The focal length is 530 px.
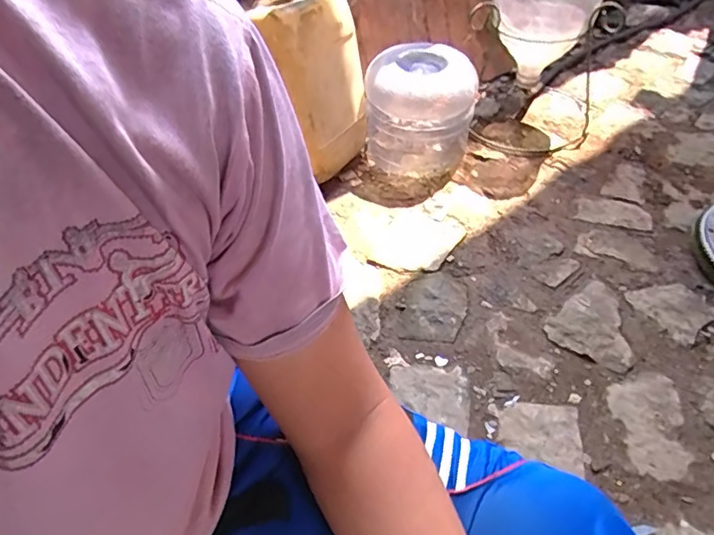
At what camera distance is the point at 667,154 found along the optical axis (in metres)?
1.322

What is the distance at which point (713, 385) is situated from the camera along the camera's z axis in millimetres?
910

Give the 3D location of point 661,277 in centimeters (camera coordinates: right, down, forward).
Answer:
(61.6, 2.1, 107.6)

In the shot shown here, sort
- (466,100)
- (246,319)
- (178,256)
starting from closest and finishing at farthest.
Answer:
(178,256) → (246,319) → (466,100)

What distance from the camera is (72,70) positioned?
0.671 feet

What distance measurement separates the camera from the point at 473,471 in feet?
1.561

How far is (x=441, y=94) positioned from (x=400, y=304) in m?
0.465

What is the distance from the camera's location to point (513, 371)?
0.968 m

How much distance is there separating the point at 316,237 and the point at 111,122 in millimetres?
143

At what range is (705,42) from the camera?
1.514 metres

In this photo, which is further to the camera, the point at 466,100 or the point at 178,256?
the point at 466,100

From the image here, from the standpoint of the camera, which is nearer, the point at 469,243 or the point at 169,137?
the point at 169,137

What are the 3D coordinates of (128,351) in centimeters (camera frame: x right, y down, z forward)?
(-11.5, 4.2, 26.6)

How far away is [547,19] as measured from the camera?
45.19 inches

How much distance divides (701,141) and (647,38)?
483mm

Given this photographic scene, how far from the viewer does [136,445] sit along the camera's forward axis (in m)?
0.291

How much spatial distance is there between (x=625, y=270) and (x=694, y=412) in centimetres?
31.9

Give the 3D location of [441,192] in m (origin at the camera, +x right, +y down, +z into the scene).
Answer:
(0.199, -0.176, 1.244)

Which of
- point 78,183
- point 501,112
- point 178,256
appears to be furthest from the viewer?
point 501,112

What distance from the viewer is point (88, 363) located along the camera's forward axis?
255 millimetres

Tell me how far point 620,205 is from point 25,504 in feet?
4.109

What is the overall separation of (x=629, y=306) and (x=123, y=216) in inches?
40.61
